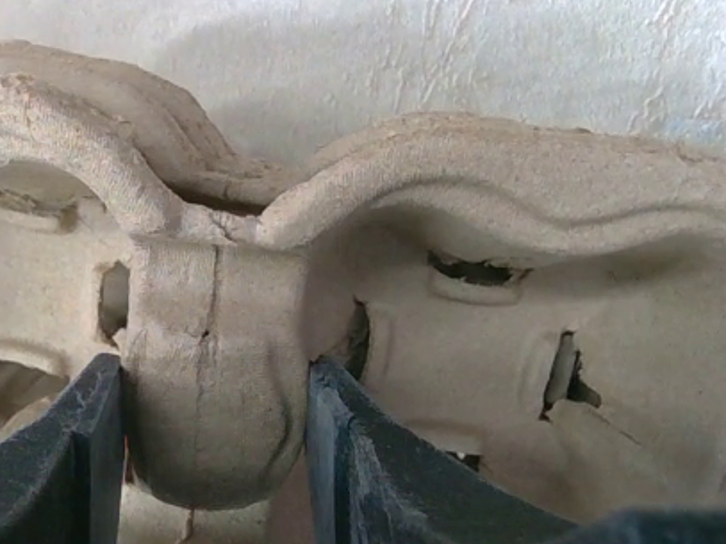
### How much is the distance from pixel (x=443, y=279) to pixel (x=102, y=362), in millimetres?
roughly 71mm

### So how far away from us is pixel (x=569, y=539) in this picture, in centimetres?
roughly 4.3cm

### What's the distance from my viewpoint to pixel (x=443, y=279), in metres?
roughly 0.163m

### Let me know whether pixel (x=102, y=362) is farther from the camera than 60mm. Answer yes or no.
yes

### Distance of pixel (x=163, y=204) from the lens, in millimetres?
roughly 122mm

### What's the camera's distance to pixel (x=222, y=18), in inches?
roughly 9.1in

